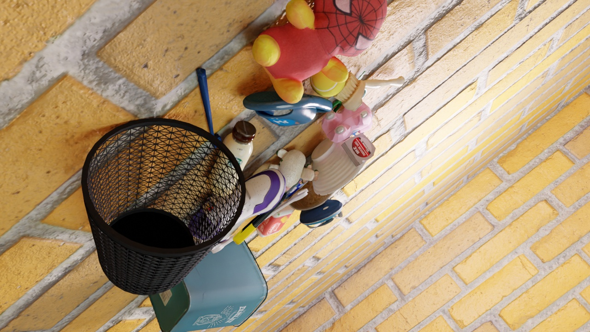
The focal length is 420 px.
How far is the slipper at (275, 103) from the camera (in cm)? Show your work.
Edges: (242, 101), (332, 110)
Actual span parallel to the image plane ≈ 15.8 cm
Apparent span = sqrt((332 - 242)^2 + (110 - 101)^2) = 90 px
Depth = focal length * actual span / apparent span = 420 * 15.8 / 90 = 73.7 cm
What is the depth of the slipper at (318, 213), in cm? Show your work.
Edges: (300, 222), (342, 203)
Actual span parallel to the image plane ≈ 12.6 cm
Apparent span = sqrt((342 - 300)^2 + (222 - 203)^2) = 46 px
Depth = focal length * actual span / apparent span = 420 * 12.6 / 46 = 115.0 cm
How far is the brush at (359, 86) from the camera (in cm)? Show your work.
Edges: (334, 111), (402, 76)
Actual span parallel to the image plane ≈ 15.9 cm
Apparent span = sqrt((402 - 334)^2 + (111 - 76)^2) = 76 px
Depth = focal length * actual span / apparent span = 420 * 15.9 / 76 = 87.9 cm
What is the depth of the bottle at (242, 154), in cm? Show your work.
Edges: (246, 121), (220, 194)
Actual span parallel to the image plane ≈ 14.6 cm
Apparent span = sqrt((246 - 220)^2 + (194 - 121)^2) = 77 px
Depth = focal length * actual span / apparent span = 420 * 14.6 / 77 = 79.6 cm
